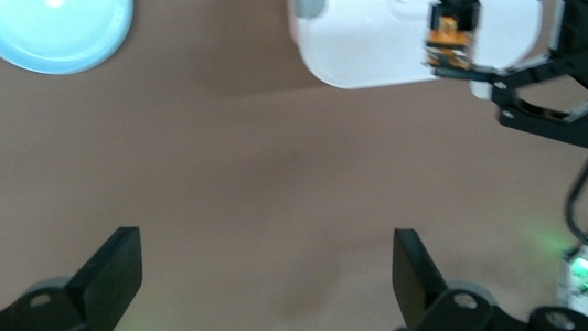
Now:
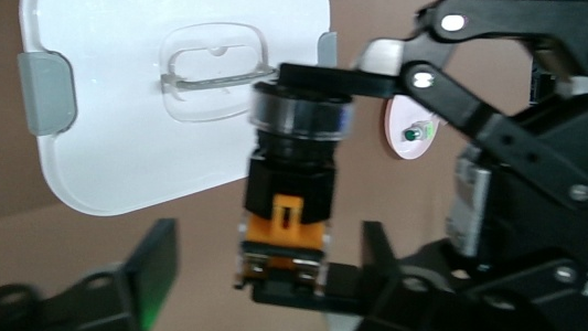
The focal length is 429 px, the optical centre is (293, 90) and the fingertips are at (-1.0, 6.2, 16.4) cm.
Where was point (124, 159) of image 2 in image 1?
[357, 44]
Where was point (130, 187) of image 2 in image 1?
[362, 67]
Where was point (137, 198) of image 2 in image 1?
[366, 76]
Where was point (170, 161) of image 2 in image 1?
[391, 51]
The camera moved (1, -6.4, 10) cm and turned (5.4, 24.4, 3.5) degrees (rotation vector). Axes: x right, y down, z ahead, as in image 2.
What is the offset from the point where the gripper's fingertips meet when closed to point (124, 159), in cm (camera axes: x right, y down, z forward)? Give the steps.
Match in image 1: (357, 44)
Lens distortion: small
With the camera's turn undone = (357, 44) rotated by (-5.4, -24.4, -3.5) degrees = (169, 86)
Shift in y = 86 - 159 = -73 px
Pixels from centre = 86 - 90 = -4 px
Depth = (focal length × move down - pixels from centre × move ahead) / shift = (429 × (-6.4) - (-4) × 10) / (-73) = (-2745.6 - (-40)) / (-73) = -2705.6 / (-73) = 37.1 cm
Right of the camera ≈ -14.8 cm
Down from the camera ≈ 6.0 cm
Offset = (right, down, depth) - fingertips = (-14.8, 6.0, 37.1) - (-1.0, 6.2, 16.4) = (-13.8, -0.2, 20.7) cm
Between the fingers? no
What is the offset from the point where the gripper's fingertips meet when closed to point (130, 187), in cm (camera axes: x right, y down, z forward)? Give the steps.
Match in image 1: (362, 67)
Lens distortion: small
With the camera's turn undone = (362, 67) rotated by (-5.4, -24.4, -3.5) degrees = (176, 109)
Shift in y = 109 - 187 = -78 px
Pixels from centre = 109 - 90 = 19 px
Depth = (focal length × move down - pixels from centre × move ahead) / shift = (429 × (-6.4) - 19 × 10) / (-78) = (-2745.6 - 190) / (-78) = -2935.6 / (-78) = 37.6 cm
Right of the camera = (x - centre x) × depth / focal length = (130 - 293) × 37.6 / 429 = -14.3 cm
Down from the camera = (y - centre y) × depth / focal length = (187 - 90) × 37.6 / 429 = 8.5 cm
Offset = (right, down, depth) - fingertips = (-14.3, 8.5, 37.6) - (-1.0, 6.2, 16.4) = (-13.3, 2.3, 21.2) cm
Between the fingers? no
